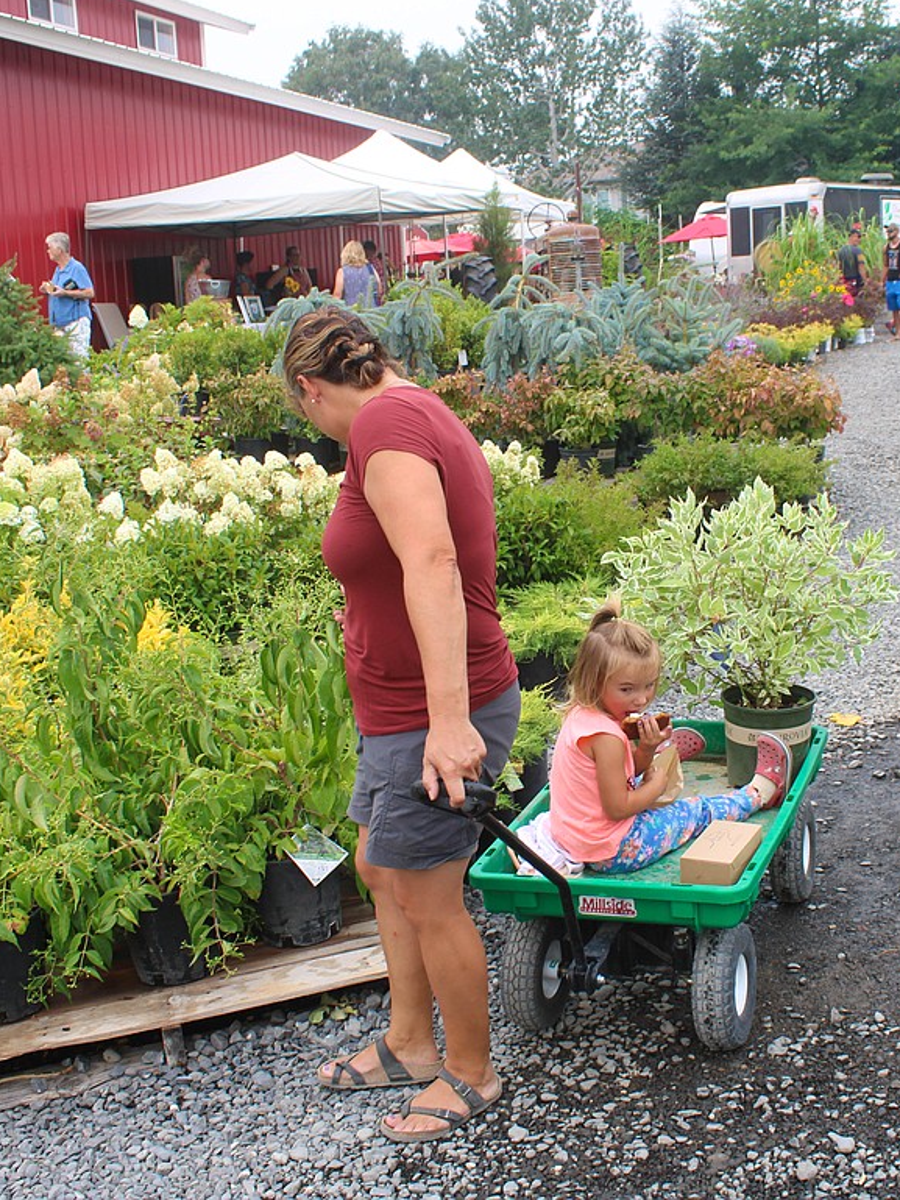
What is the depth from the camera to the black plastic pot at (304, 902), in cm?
364.1
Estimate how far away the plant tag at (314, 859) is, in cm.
348.6
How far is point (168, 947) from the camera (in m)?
3.453
